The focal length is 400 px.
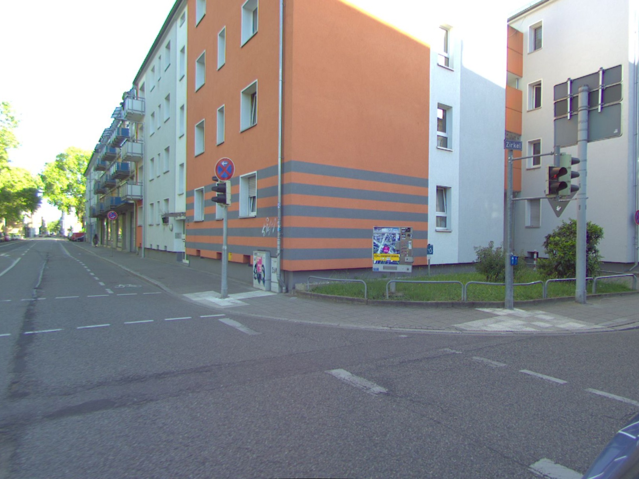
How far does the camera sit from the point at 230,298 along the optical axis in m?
9.79

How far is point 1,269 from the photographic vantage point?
54.4 ft

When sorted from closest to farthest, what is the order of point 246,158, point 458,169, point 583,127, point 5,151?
1. point 583,127
2. point 246,158
3. point 458,169
4. point 5,151

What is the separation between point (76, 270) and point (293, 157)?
12030 millimetres

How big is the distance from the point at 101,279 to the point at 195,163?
6.17 metres

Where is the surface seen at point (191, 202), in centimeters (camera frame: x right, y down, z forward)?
(-575, -161, 1768)

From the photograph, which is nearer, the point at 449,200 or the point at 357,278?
the point at 357,278

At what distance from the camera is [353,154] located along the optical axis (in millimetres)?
11536

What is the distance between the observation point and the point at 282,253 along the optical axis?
1076cm

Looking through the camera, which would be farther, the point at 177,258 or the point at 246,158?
the point at 177,258

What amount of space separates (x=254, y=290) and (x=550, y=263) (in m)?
8.88

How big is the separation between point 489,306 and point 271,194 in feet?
20.7

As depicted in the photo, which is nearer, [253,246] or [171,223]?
[253,246]

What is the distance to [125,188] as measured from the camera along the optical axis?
26.2 metres

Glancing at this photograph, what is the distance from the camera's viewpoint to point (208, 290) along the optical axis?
37.0 feet

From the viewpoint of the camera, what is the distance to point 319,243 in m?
10.9

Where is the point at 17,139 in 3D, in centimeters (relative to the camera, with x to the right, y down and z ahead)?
(-3345, -1073, 4325)

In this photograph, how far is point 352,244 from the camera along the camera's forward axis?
1161cm

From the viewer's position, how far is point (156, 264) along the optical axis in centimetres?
1897

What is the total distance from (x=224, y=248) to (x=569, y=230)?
36.6 feet

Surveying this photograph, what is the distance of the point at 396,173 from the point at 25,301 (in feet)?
34.0

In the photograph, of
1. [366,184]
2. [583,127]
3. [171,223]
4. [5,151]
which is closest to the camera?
[583,127]

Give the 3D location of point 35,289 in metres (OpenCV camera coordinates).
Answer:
(-7.94, 1.34, 10.98)
